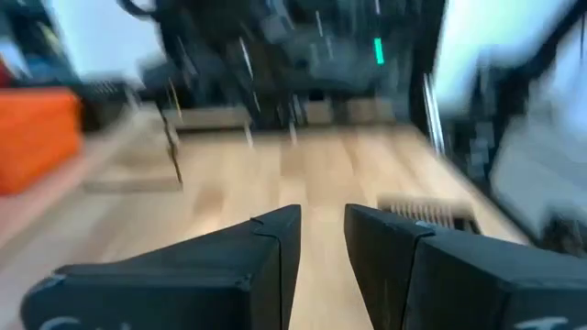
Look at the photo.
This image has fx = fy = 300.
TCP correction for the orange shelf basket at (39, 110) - 9.6 inches to the left; 0.5 inches up.
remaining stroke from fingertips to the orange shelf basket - 6.7 inches.
